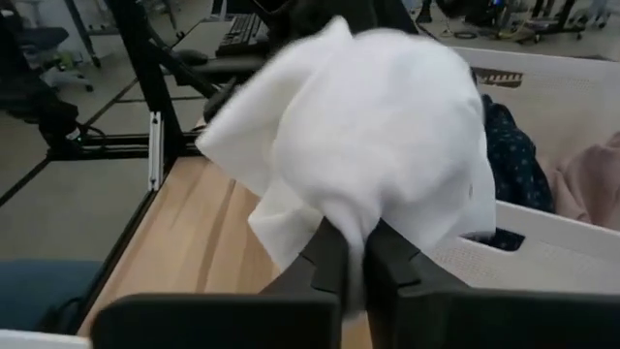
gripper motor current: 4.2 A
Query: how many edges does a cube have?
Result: 12 edges
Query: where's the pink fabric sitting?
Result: The pink fabric is in the white bin on the right.
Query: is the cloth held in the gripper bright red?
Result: no, it's white
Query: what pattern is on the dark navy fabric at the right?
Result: small light specks
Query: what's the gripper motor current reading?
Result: The gripper motor current is 4.2 A.
Query: Is it the garment near (351,222) or the surface at (534,199) that's closer to the camera?
Result: the garment near (351,222)
